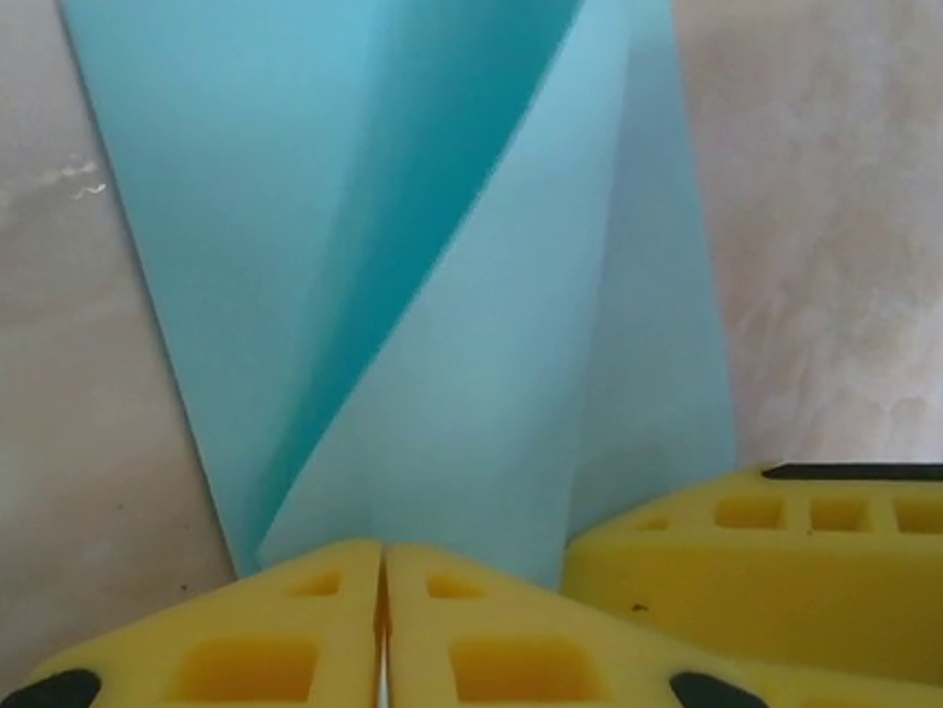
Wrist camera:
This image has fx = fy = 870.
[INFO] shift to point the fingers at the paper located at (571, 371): 1 inch right / 0 inches up
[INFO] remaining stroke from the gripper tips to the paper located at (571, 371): 1 inch
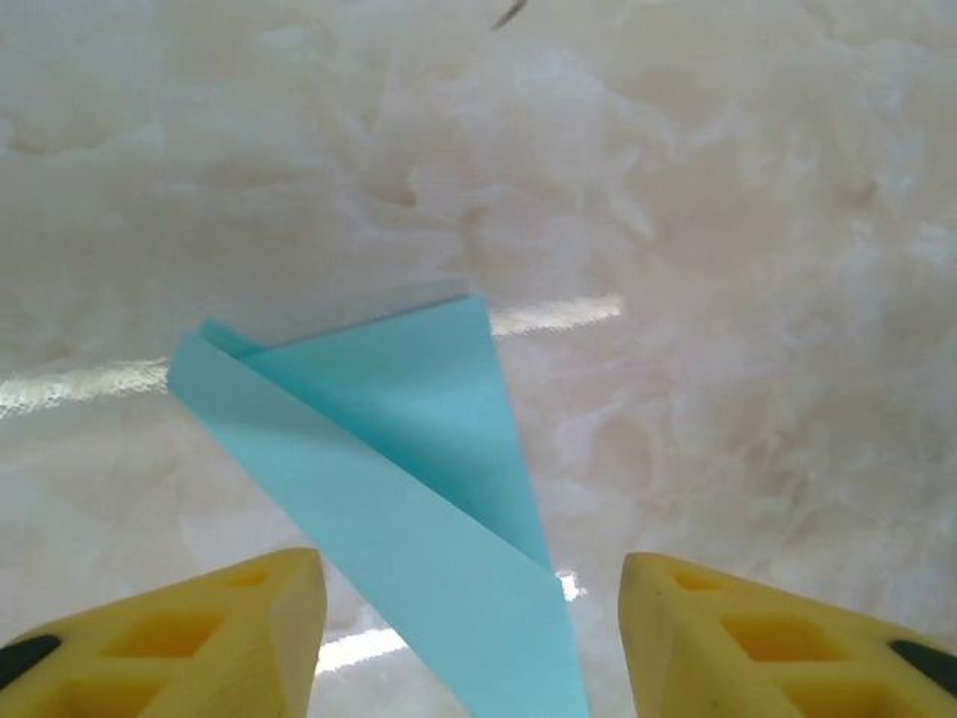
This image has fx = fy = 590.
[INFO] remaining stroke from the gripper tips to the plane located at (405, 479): 2 inches
